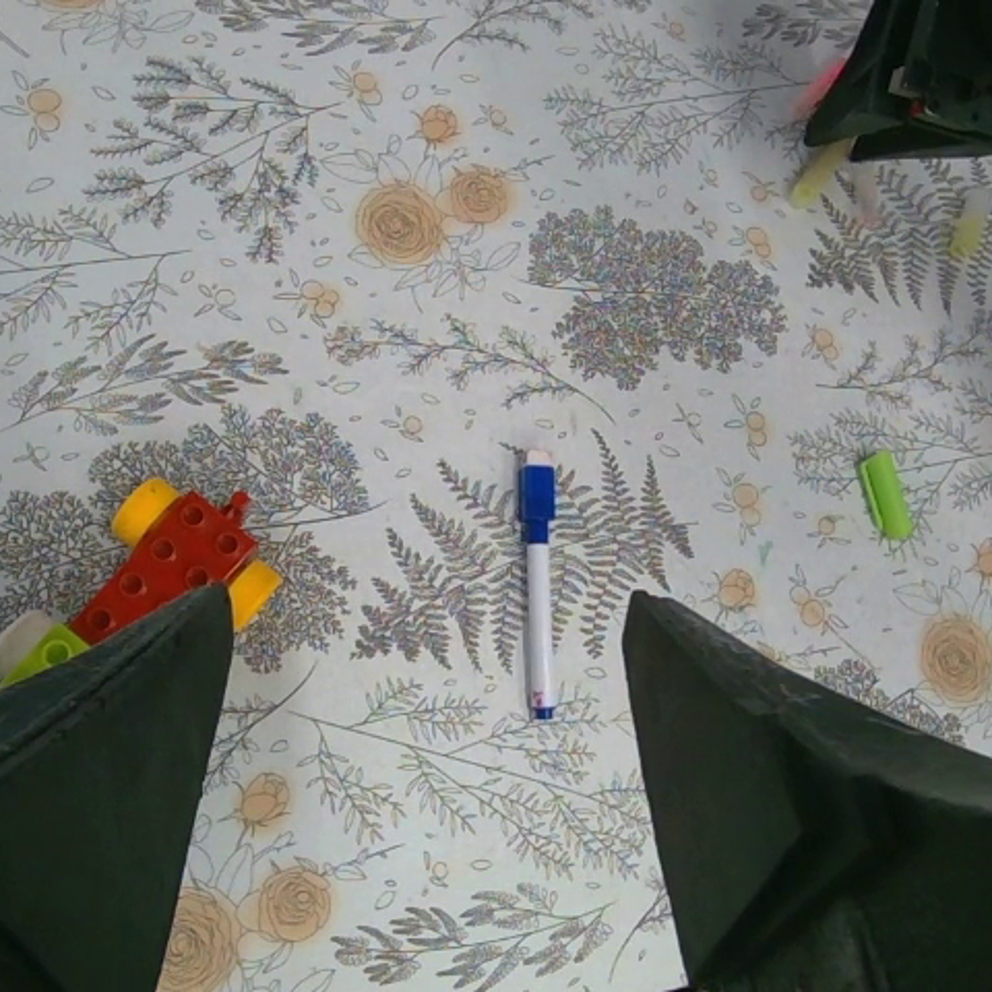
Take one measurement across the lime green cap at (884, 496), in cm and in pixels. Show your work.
Physical size ≈ 4.2 cm
Endpoints: (872, 453), (897, 540)
Size in pixels = √((897 - 872)² + (540 - 453)²) = 91 px
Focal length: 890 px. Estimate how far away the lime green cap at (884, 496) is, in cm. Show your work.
Distance = focal length · physical size / size in pixels = 890 · 4.2 / 91 = 41.1 cm
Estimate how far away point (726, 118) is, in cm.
44.6
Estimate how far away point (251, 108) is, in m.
0.391
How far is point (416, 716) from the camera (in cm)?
35.3
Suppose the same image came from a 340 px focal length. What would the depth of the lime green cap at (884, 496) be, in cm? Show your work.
Distance = focal length · physical size / size in pixels = 340 · 4.2 / 91 = 15.7 cm
